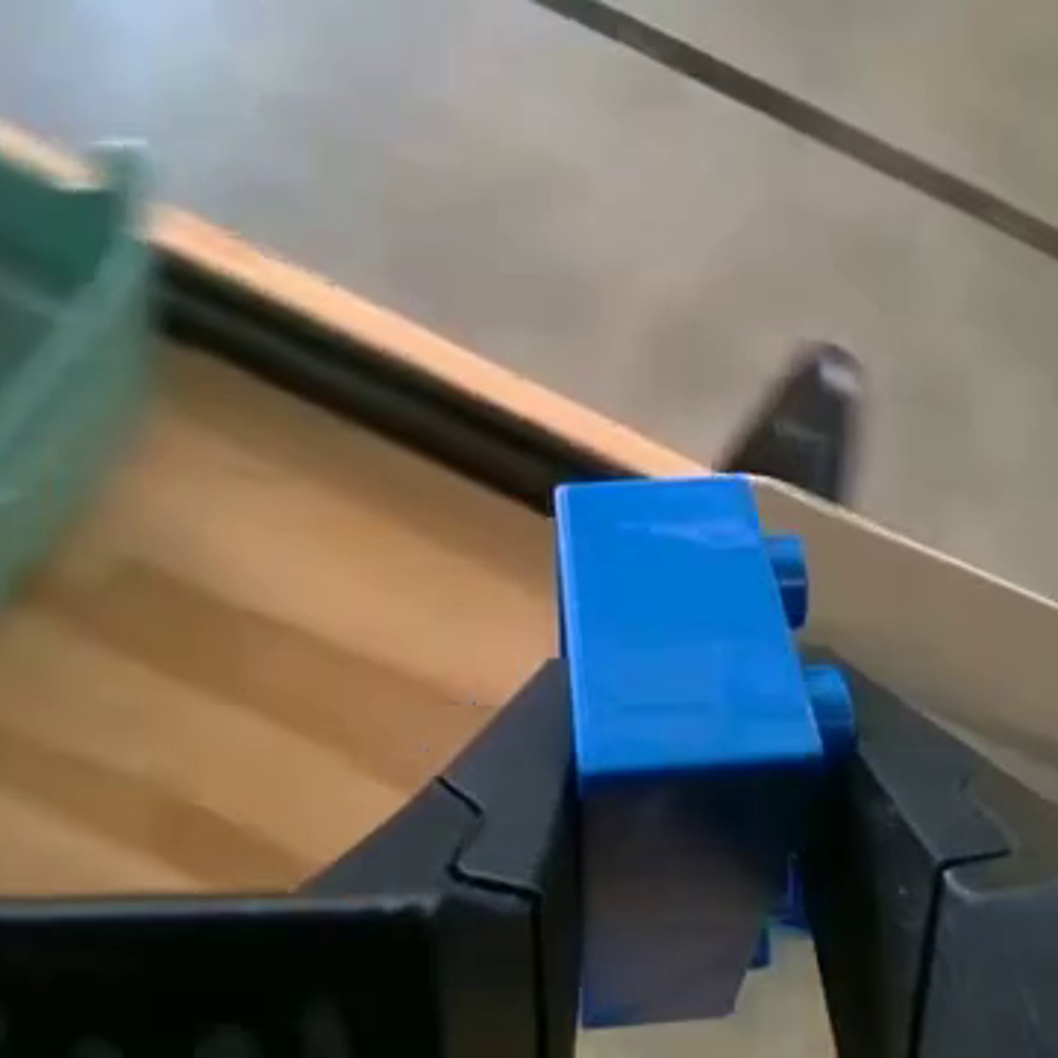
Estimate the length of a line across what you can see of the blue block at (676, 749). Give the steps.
True span ≈ 2.0 cm
Endpoints: (577, 755), (817, 741)
Apparent span = √((817 - 577)² + (755 - 741)²) = 240 px
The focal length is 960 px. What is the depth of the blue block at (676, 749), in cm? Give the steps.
Depth = focal length × true span / apparent span = 960 × 2.0 / 240 = 8.0 cm
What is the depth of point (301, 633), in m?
0.288
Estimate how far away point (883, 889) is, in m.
0.067
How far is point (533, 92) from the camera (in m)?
1.533
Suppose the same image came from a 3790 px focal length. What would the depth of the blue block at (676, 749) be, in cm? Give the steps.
Depth = focal length × true span / apparent span = 3790 × 2.0 / 240 = 31.6 cm
